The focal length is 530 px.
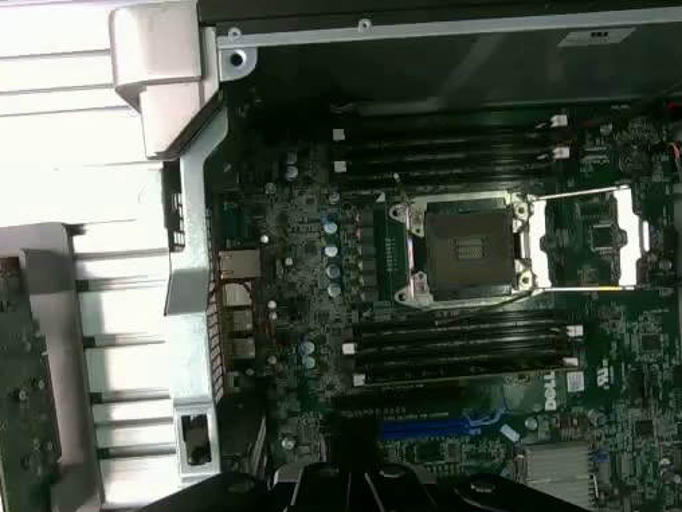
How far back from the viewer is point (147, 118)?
0.205 m

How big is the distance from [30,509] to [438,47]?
335 mm

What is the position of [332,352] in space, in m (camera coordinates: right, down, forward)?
(-0.006, 0.065, 0.352)

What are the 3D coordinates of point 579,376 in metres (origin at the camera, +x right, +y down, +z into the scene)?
(0.162, 0.083, 0.363)

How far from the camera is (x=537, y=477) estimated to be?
0.356m

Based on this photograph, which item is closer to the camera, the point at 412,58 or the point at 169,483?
the point at 412,58

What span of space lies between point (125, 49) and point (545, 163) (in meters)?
0.270

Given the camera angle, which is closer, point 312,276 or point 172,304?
point 172,304

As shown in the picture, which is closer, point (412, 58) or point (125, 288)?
point (412, 58)

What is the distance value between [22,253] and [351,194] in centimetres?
21.1

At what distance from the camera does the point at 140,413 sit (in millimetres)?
362

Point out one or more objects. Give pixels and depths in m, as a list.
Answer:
- gpu [14,391]: 0.296 m

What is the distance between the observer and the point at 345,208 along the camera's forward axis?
13.94 inches

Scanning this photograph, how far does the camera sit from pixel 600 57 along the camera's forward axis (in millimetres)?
270

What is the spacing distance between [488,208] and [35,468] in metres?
0.331

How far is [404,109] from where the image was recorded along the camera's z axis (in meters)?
0.350

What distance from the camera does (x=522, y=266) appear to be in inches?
14.06

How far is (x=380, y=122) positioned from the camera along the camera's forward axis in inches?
13.86
